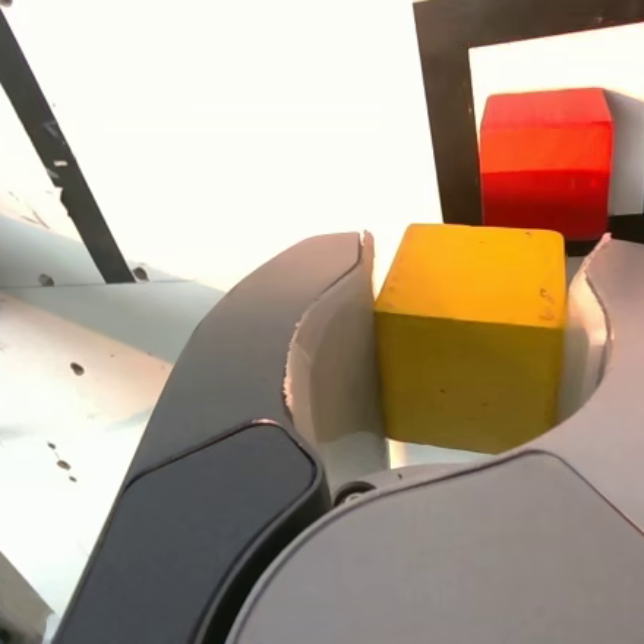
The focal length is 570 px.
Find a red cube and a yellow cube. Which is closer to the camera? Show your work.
Red cube: pixel (545, 154), depth ≈ 17.4 cm
Yellow cube: pixel (470, 387), depth ≈ 11.5 cm
Depths: 11.5 < 17.4
Answer: yellow cube
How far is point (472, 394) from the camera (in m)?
0.116
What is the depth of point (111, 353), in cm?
34.3
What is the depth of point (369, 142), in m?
0.232
